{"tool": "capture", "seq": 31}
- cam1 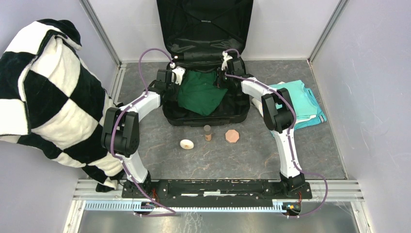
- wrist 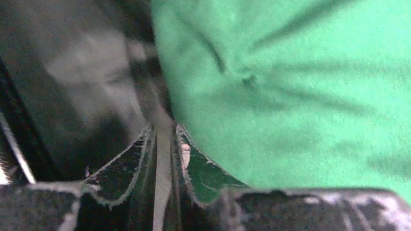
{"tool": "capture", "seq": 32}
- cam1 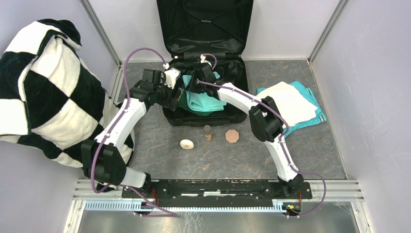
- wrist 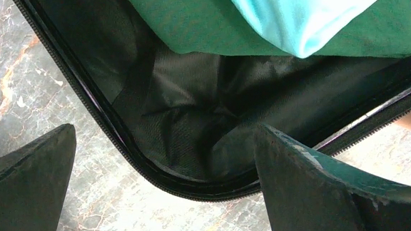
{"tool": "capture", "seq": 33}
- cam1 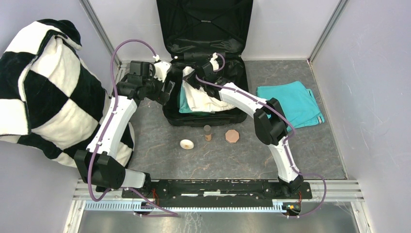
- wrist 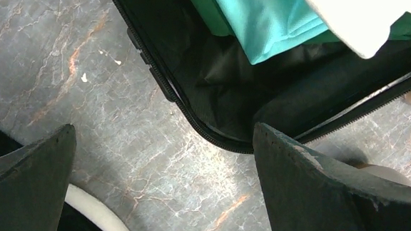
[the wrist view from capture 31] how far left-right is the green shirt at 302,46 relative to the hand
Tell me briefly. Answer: Estimate: 6.4 cm to the right.
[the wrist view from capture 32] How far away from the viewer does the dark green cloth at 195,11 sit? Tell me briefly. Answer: Somewhere near 22.3 cm.
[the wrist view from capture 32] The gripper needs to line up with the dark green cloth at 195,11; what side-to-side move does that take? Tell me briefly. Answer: Estimate: 2.3 cm to the right.
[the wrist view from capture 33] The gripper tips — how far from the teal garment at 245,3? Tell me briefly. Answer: 14.1 cm from the fingertips.
